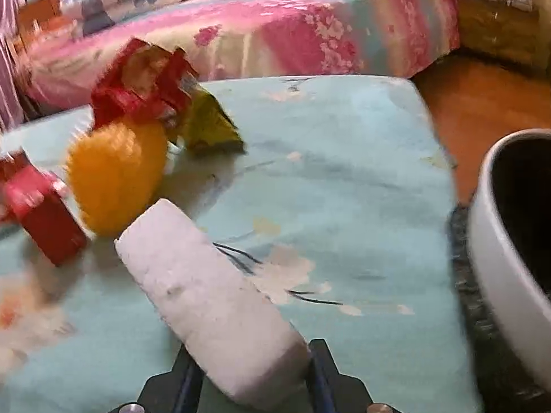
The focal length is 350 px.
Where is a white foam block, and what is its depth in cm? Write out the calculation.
Location: (210, 299)
Edge pixels: (178, 337), (250, 276)
Size in pixels = sqrt((250 - 178)^2 + (337 - 276)^2) = 94 px
True size: about 2.8 cm
Distance = focal length * true size / size in pixels = 350 * 2.8 / 94 = 10.4 cm
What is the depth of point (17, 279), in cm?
21.7
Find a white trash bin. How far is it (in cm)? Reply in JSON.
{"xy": [525, 277], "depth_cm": 10.2}
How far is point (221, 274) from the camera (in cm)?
10.6
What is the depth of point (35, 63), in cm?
143.7
